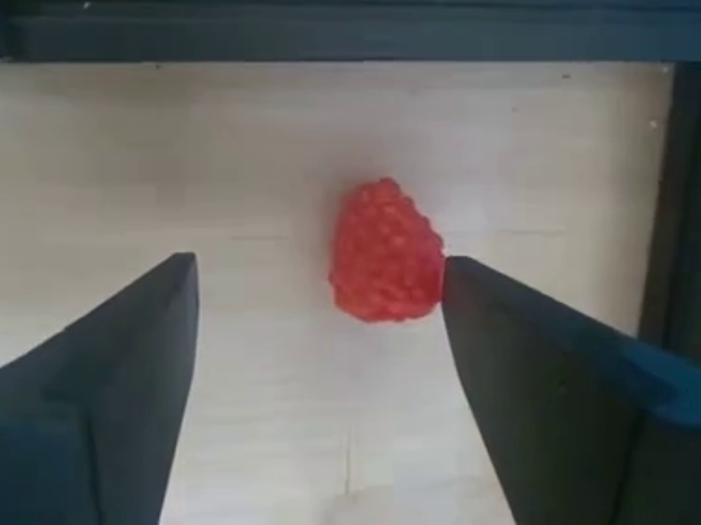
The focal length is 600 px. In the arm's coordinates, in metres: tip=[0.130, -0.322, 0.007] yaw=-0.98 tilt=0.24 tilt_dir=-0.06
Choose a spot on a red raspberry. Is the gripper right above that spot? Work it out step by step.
Red raspberry: at (388, 245)
Spot straight below the gripper: (310, 261)
Gap right in the picture ≈ 0.012 m
Gap up in the picture ≈ 0.006 m
Picture right, in the arm's axes = (cos(yaw), sin(yaw)) = (cos(-0.98), sin(-0.98)) = (0.557, -0.830)
Picture up, in the arm's axes = (-sin(yaw), cos(yaw)) = (0.830, 0.557)
Move = gap right × picture right + gap up × picture up = 0.012 × (0.557, -0.830) + 0.006 × (0.830, 0.557) = (0.012, -0.007) m
Goal = tip + move = (0.130, -0.322) + (0.012, -0.007) = (0.142, -0.329) m
Distance to move = √(0.012² + (-0.007)²) = 0.014 m
Lined up (within 0.02 m)? 0.014 < 0.02, so yes
